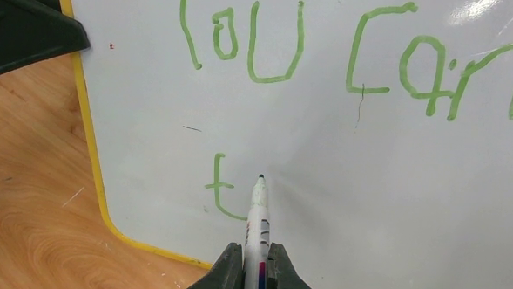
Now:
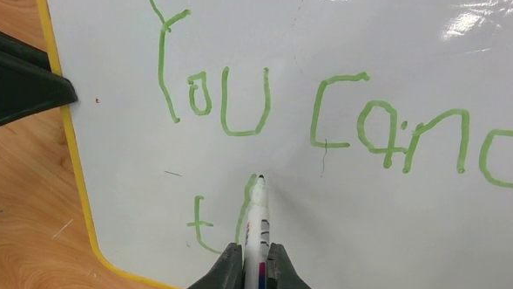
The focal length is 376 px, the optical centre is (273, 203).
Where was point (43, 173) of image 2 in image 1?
[52, 140]
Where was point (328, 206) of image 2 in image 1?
[361, 161]
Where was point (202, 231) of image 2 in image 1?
[221, 194]
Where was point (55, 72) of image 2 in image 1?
[66, 13]
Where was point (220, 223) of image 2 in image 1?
[241, 185]
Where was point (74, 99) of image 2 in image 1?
[86, 46]
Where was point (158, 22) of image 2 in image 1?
out of view
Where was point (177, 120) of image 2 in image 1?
[198, 67]
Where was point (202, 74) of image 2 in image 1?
[229, 11]
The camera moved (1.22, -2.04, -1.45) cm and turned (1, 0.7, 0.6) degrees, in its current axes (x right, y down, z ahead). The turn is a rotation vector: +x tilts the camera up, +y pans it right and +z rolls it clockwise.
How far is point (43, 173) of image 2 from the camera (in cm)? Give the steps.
In image 1: (52, 140)
Lens distortion: small
With the camera's turn undone = (52, 140) rotated by (-1, -0.7, -0.6) degrees = (46, 149)
Shift in y = 149 - 173 = -24 px
Pixels from centre = 149 - 203 = -54 px
Depth = (focal length * move down - pixels from centre * move ahead) / shift = (376 * (-2.04) - (-54) * (-1.45)) / (-24) = (-767.04 - 78.3) / (-24) = -845.34 / (-24) = 35.2 cm
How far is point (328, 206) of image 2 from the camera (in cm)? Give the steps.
In image 1: (361, 161)
Lens distortion: small
With the camera's turn undone = (361, 161) rotated by (-1, -0.7, -0.6) degrees = (356, 167)
Shift in y = 167 - 206 = -39 px
Pixels from centre = 167 - 203 = -36 px
Depth = (focal length * move down - pixels from centre * move ahead) / shift = (376 * (-2.04) - (-36) * (-1.45)) / (-39) = (-767.04 - 52.2) / (-39) = -819.24 / (-39) = 21.0 cm
